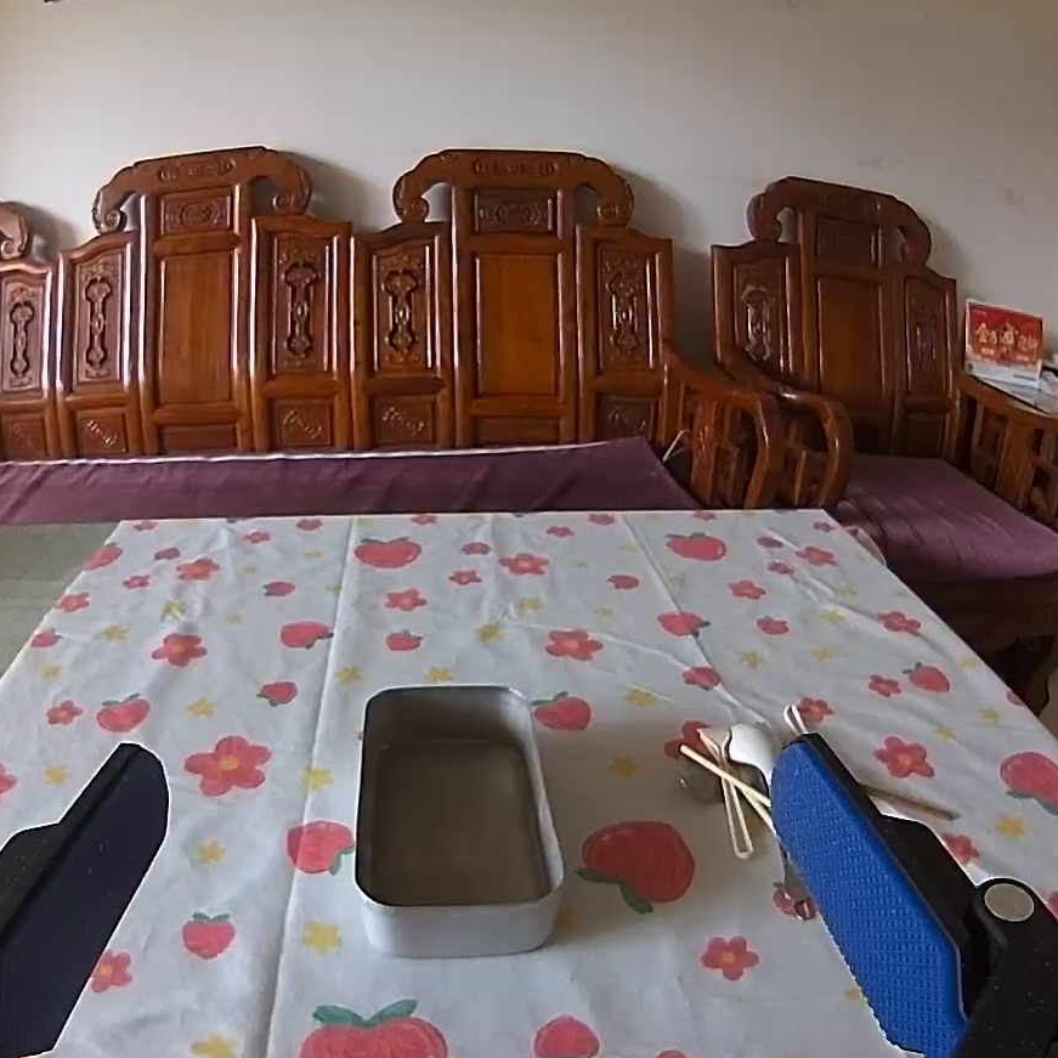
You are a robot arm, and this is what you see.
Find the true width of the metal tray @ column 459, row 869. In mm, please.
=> 135
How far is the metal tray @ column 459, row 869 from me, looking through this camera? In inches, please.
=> 18.3
